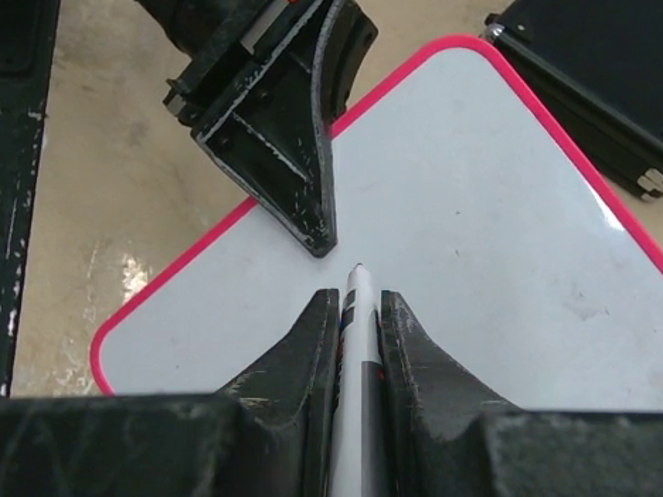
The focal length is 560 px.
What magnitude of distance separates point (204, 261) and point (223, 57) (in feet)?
0.344

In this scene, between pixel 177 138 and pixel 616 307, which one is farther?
pixel 177 138

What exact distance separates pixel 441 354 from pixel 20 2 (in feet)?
1.730

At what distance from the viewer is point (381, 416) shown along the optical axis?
0.096 m

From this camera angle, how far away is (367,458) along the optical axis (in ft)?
0.277

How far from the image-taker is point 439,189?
0.840 ft

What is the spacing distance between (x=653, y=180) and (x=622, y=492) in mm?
485

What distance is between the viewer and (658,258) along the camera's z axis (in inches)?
8.86

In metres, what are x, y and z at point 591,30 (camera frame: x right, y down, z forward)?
(0.228, -0.191, 0.468)

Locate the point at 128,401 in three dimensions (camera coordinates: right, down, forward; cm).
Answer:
(-1.3, 1.0, 3.6)

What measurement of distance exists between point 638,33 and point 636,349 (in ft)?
1.212

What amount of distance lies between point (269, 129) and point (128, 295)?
0.626ft

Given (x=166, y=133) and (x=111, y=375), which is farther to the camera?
(x=166, y=133)

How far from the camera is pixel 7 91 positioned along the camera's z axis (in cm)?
45.3

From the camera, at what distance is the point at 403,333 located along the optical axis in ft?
0.364

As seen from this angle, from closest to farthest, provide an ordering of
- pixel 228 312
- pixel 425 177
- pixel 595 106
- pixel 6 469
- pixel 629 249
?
pixel 6 469
pixel 629 249
pixel 425 177
pixel 228 312
pixel 595 106

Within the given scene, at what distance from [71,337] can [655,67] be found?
0.507 m

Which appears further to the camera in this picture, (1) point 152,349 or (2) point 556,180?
(1) point 152,349

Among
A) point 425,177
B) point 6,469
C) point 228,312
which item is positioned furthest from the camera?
point 228,312

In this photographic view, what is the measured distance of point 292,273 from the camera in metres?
0.281

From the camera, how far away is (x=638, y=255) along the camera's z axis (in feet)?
0.746

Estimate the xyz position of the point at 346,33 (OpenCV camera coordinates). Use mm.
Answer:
(7, -101, 259)

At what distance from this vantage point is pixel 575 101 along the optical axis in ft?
1.453
